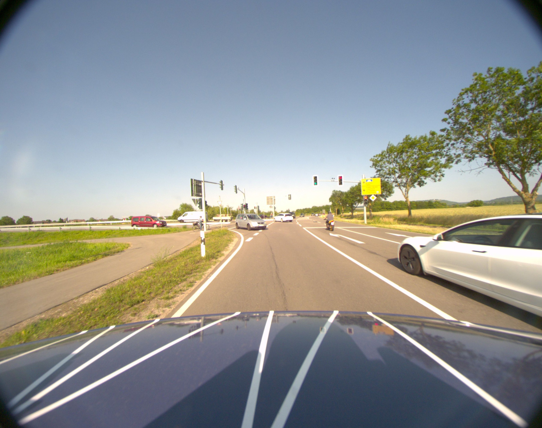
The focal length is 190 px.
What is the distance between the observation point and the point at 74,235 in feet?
78.0

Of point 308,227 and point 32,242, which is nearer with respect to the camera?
point 308,227

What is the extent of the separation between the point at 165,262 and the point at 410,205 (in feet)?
107

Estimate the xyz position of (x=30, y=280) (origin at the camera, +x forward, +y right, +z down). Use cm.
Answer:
(619, -785, 208)

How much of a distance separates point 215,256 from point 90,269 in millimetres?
4917

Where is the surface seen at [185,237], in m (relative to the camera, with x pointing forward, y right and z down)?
(16.16, -7.35, 1.82)

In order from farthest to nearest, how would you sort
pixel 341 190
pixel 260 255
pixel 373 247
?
1. pixel 341 190
2. pixel 373 247
3. pixel 260 255

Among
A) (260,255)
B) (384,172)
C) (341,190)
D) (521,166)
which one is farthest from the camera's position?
(341,190)

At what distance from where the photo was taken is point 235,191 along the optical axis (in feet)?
98.8

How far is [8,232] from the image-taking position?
82.7ft

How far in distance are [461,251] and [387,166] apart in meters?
30.5

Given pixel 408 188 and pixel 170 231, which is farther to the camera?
pixel 408 188

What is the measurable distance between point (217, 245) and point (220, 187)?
16785mm

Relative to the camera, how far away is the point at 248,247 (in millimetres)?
9559

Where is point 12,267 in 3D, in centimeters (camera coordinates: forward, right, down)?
(862, -1177, 231)

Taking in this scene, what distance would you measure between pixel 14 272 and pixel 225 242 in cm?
814

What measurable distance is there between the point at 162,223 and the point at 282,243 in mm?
23427

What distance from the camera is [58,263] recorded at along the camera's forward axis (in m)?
8.35

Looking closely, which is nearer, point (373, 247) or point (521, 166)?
point (373, 247)

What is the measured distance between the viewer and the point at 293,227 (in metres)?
21.8

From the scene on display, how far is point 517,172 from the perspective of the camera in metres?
15.5

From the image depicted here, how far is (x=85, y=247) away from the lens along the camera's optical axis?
41.9ft

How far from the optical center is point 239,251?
864 cm
